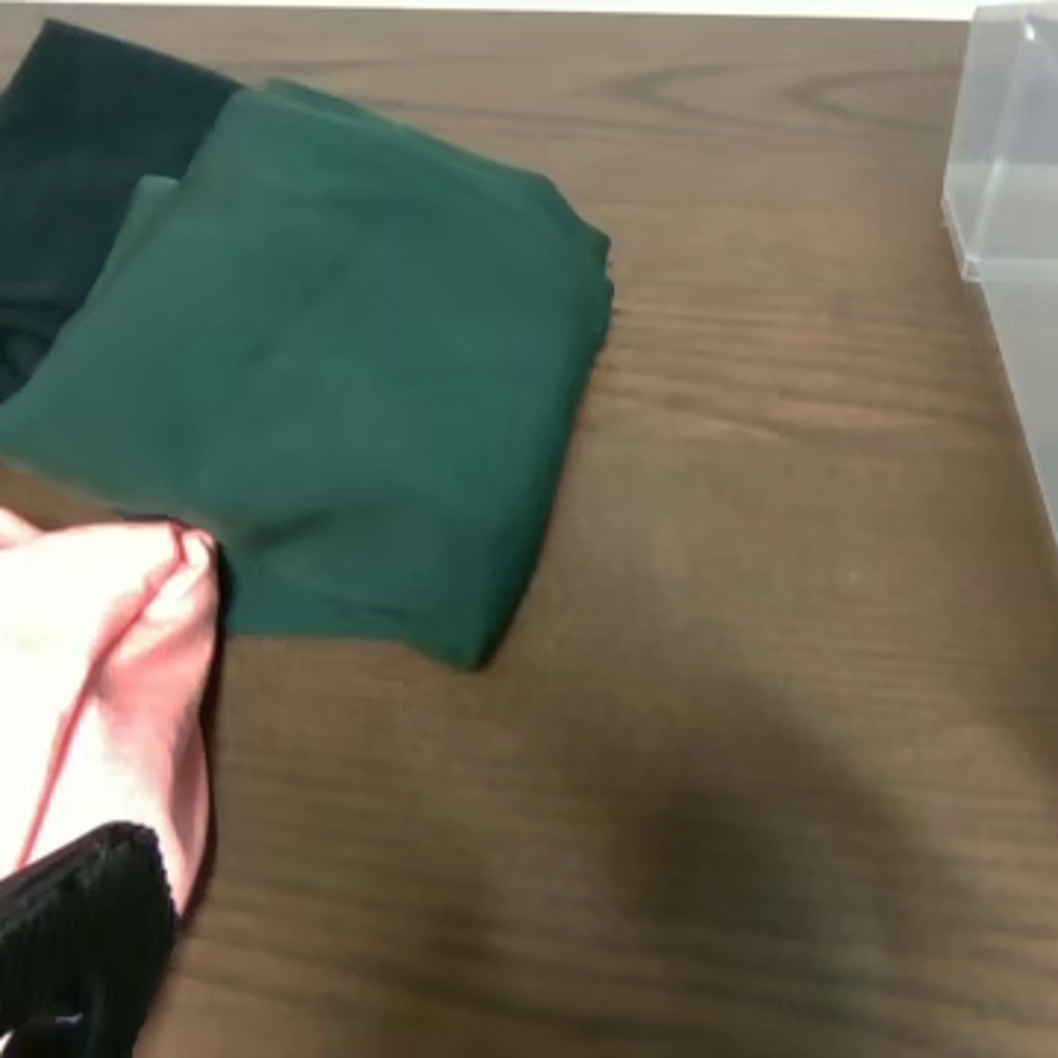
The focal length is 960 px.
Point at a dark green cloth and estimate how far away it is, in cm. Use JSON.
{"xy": [307, 386], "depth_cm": 23.8}
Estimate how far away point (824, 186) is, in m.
0.414
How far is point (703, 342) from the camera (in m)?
0.344
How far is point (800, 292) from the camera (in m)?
0.364
